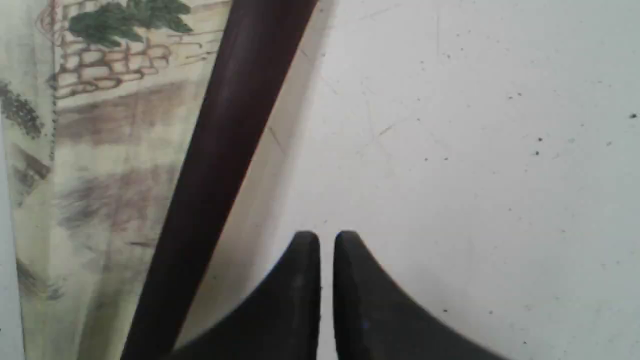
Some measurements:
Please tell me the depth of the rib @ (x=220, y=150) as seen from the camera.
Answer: 151 mm.
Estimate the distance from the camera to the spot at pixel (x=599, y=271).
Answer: 127 mm.
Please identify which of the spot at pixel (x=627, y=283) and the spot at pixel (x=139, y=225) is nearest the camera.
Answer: The spot at pixel (x=627, y=283).
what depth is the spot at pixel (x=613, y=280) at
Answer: 126 mm.
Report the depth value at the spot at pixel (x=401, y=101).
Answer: 143 mm.
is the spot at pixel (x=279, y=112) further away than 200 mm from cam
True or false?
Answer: False.
